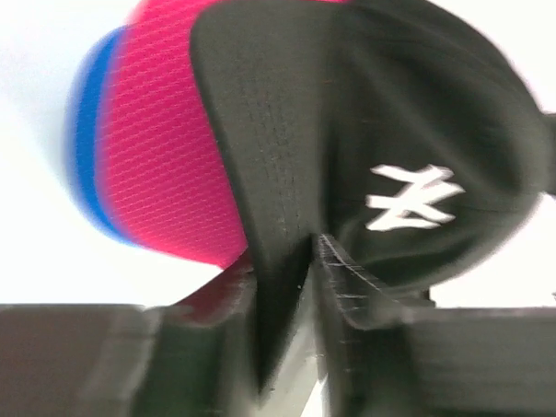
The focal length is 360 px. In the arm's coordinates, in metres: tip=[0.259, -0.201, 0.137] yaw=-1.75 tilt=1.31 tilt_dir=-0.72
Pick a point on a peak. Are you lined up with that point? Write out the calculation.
Peak: pixel (272, 206)
Where the gripper would land, going straight down: (86, 236)
Offset right in the image ≈ -0.024 m, ignoring height (the point only appears right of the landing spot because of the viewpoint)
Offset up in the image ≈ 0.012 m
Image right, in the arm's axes = (cos(yaw), sin(yaw)) = (cos(-1.75), sin(-1.75)) = (-0.178, -0.984)
Image up, in the arm's axes = (-sin(yaw), cos(yaw)) = (0.984, -0.178)
Move = offset right * image right + offset up * image up = -0.024 * (-0.178, -0.984) + 0.012 * (0.984, -0.178) = (0.016, 0.021) m
Target = tip + move = (0.259, -0.201) + (0.016, 0.021) = (0.275, -0.180) m
Distance to move = sqrt(0.016^2 + 0.021^2) = 0.026 m
Lined up (within 0.02 m)? 0.026 >= 0.02, so no
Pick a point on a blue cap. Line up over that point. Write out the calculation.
Blue cap: pixel (86, 151)
Where the gripper would land, going straight down: (86, 236)
Offset right in the image ≈ -0.008 m
Offset up in the image ≈ 0.049 m
Image right, in the arm's axes = (cos(yaw), sin(yaw)) = (cos(-1.75), sin(-1.75)) = (-0.178, -0.984)
Image up, in the arm's axes = (-sin(yaw), cos(yaw)) = (0.984, -0.178)
Move = offset right * image right + offset up * image up = -0.008 * (-0.178, -0.984) + 0.049 * (0.984, -0.178) = (0.050, -0.001) m
Target = tip + move = (0.259, -0.201) + (0.050, -0.001) = (0.309, -0.202) m
Distance to move = sqrt(0.050^2 + (-0.001)^2) = 0.050 m
Lined up before the move (within 0.02 m)? 0.050 >= 0.02, so no
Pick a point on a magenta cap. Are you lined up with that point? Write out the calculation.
Magenta cap: pixel (171, 141)
Where the gripper would land, going straight down: (86, 236)
Offset right in the image ≈ -0.002 m
Offset up in the image ≈ 0.048 m
Image right, in the arm's axes = (cos(yaw), sin(yaw)) = (cos(-1.75), sin(-1.75)) = (-0.178, -0.984)
Image up, in the arm's axes = (-sin(yaw), cos(yaw)) = (0.984, -0.178)
Move = offset right * image right + offset up * image up = -0.002 * (-0.178, -0.984) + 0.048 * (0.984, -0.178) = (0.048, -0.007) m
Target = tip + move = (0.259, -0.201) + (0.048, -0.007) = (0.307, -0.208) m
Distance to move = sqrt(0.048^2 + (-0.007)^2) = 0.049 m
Lined up (within 0.02 m)? 0.049 >= 0.02, so no
